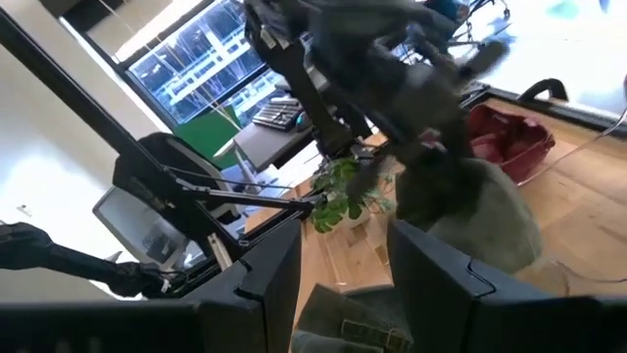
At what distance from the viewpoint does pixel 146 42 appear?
3.649 m

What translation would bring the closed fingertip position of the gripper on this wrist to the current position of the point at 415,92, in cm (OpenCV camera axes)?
(6.3, -8.4, 13.3)

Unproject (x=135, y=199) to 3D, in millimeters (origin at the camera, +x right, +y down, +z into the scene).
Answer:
(-1394, 163, 2391)

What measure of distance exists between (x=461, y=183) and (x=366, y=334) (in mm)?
206

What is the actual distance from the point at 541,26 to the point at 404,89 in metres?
3.047

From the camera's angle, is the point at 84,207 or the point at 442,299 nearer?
the point at 442,299

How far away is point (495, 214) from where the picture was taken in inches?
10.54

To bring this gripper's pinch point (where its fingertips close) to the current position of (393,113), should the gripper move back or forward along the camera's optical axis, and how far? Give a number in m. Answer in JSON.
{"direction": "forward", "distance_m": 0.142}

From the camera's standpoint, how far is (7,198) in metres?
2.493

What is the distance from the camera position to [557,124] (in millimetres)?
570

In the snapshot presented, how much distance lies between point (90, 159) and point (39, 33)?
1.341 meters

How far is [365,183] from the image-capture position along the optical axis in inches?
11.85

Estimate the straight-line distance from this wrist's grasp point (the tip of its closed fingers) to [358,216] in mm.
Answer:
488

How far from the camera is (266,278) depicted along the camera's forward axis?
65 millimetres

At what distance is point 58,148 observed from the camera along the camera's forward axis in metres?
2.905

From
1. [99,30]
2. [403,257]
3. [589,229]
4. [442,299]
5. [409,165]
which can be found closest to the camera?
[442,299]

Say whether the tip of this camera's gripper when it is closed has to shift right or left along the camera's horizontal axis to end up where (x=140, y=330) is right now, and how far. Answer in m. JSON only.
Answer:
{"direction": "left", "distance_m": 0.030}

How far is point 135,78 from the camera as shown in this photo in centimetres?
379.7

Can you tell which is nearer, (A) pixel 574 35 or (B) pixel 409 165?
(B) pixel 409 165

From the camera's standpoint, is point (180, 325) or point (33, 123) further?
point (33, 123)

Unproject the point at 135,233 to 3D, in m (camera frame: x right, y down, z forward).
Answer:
(-1.343, 0.407, 2.301)

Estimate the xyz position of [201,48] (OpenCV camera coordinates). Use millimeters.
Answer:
(-1388, -1516, 3702)

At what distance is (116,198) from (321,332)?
237.7 centimetres

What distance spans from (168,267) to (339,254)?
7.329 feet

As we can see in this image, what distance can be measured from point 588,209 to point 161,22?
13.877ft

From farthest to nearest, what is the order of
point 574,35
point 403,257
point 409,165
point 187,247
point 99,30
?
1. point 99,30
2. point 187,247
3. point 574,35
4. point 409,165
5. point 403,257

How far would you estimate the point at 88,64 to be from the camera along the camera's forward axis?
3.427 metres
